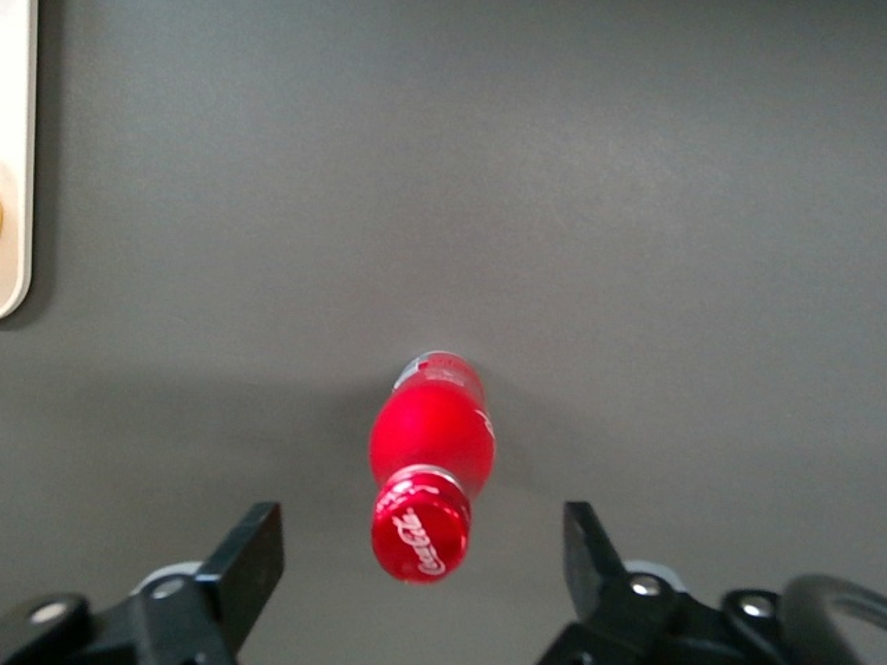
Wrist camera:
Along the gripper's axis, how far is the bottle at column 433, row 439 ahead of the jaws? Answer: 2.5 cm
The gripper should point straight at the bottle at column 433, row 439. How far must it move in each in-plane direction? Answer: 0.4 cm to the right / 1.5 cm up
